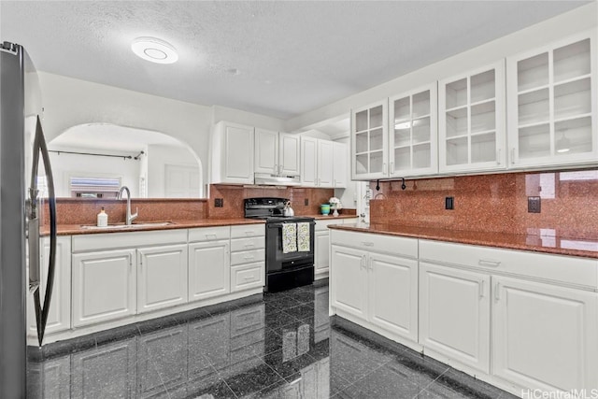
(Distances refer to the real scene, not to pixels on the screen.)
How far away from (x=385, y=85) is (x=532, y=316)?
2365 mm

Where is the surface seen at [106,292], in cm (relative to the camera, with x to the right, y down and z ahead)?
(-167, 81, 247)

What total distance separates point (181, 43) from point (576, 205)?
10.1 feet

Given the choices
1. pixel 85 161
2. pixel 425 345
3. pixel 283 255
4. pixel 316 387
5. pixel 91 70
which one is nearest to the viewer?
pixel 316 387

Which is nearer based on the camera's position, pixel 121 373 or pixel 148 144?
pixel 121 373

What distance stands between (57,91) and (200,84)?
1.35 meters

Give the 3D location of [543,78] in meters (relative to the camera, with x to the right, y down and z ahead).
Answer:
(1.61, -0.79, 1.88)

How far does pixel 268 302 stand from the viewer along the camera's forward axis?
10.5 ft

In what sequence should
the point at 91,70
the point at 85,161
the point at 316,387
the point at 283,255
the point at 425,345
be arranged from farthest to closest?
the point at 85,161 → the point at 283,255 → the point at 91,70 → the point at 425,345 → the point at 316,387

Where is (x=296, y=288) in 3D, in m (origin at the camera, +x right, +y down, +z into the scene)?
(-0.03, 1.15, 3.68)

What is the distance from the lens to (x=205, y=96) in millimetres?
3434

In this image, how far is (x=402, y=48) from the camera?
2.31 metres

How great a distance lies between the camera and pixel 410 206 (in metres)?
2.85

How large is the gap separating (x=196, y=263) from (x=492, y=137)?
9.41 ft

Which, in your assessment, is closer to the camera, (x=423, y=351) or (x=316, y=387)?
(x=316, y=387)

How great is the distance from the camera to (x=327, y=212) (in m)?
4.81

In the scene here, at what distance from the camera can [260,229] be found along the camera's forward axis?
347 centimetres

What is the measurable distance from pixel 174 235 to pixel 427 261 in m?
2.30

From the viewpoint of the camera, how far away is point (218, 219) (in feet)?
12.2

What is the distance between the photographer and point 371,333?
241 cm

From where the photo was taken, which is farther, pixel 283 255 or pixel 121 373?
pixel 283 255

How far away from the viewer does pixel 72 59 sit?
249 centimetres

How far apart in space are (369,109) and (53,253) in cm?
269
